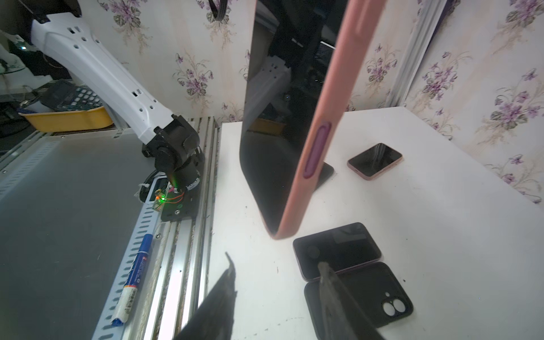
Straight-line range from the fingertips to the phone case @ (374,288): 289 mm.
